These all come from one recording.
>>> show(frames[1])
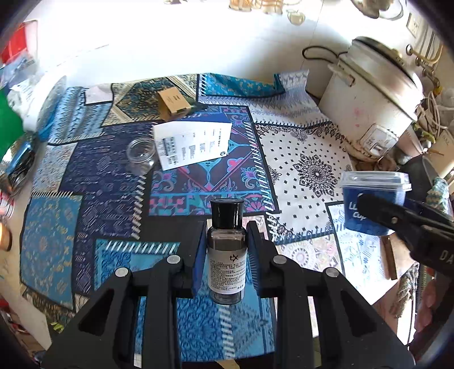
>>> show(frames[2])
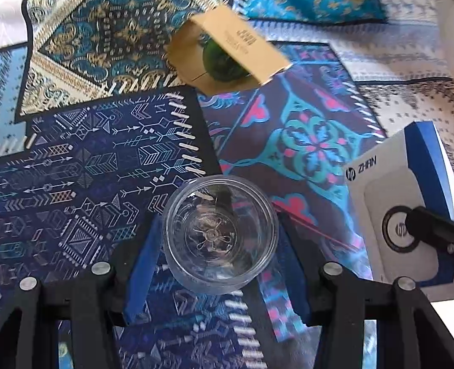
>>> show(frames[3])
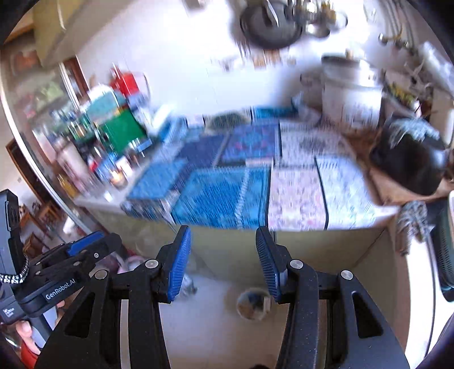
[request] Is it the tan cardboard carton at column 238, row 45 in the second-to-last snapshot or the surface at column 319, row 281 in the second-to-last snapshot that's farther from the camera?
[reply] The tan cardboard carton at column 238, row 45 in the second-to-last snapshot
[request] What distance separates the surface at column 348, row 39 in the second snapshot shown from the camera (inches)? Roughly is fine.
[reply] 12in
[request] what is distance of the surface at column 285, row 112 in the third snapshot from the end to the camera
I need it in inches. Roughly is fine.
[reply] 16in
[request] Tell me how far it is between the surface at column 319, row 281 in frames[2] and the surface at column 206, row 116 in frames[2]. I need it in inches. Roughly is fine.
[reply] 6in
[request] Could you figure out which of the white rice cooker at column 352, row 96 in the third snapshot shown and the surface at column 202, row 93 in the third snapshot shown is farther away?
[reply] The surface at column 202, row 93 in the third snapshot shown
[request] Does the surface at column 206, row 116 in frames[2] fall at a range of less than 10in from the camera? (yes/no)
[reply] Yes
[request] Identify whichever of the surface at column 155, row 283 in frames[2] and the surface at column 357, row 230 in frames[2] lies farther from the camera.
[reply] The surface at column 357, row 230 in frames[2]
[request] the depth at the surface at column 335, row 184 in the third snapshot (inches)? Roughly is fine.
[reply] 15in
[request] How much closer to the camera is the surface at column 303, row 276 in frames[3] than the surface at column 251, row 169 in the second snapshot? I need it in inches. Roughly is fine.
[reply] 5in
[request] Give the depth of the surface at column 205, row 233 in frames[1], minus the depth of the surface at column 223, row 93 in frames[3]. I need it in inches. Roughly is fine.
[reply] -25in
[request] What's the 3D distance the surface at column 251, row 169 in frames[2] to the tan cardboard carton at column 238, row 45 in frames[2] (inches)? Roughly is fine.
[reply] 4in
